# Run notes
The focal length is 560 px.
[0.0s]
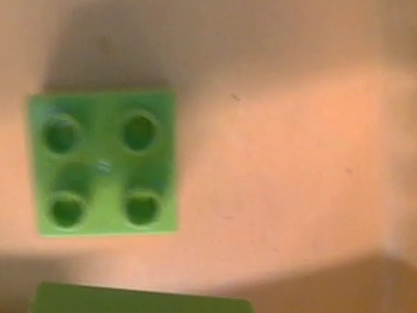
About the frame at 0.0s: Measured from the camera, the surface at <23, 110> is 14 cm away.
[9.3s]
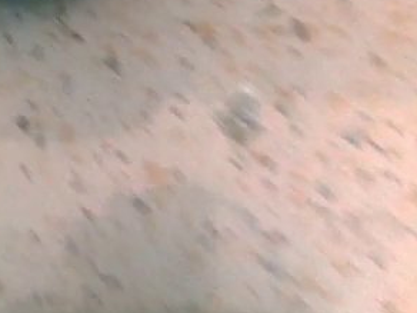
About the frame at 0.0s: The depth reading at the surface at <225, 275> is 15 cm.
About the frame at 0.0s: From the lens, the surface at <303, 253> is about 15 cm away.
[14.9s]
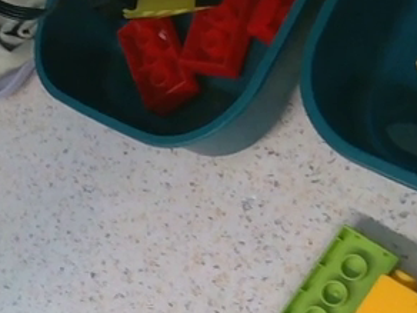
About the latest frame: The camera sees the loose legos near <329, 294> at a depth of 29 cm.
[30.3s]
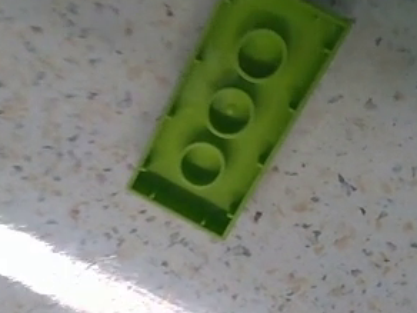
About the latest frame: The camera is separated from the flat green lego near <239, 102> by 15 cm.
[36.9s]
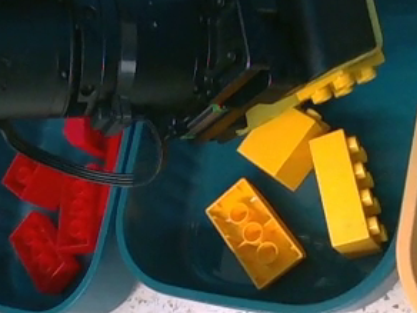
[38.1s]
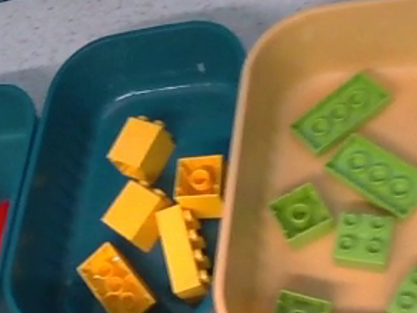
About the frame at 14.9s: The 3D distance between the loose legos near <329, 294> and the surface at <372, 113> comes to 10 cm.
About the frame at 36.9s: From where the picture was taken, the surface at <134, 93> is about 23 cm away.
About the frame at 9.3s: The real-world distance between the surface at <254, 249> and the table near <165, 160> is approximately 2 cm.
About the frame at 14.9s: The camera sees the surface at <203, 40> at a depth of 35 cm.
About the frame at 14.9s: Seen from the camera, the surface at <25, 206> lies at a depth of 41 cm.
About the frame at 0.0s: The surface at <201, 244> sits 15 cm from the camera.
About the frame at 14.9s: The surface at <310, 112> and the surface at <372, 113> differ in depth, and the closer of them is the surface at <310, 112>.
